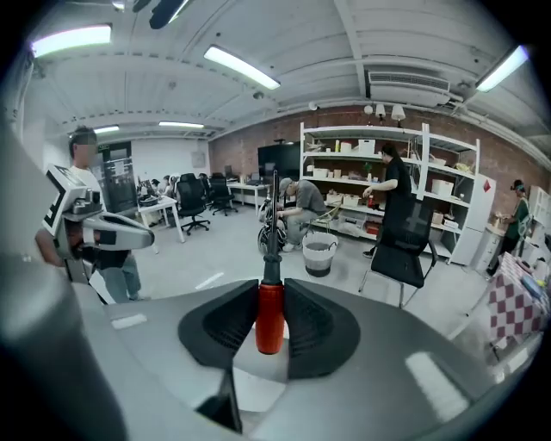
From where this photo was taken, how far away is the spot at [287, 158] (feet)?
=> 8.7 feet
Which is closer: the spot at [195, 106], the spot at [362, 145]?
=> The spot at [362, 145]
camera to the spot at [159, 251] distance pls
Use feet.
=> 5.9 feet
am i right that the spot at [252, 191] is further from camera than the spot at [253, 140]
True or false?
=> True
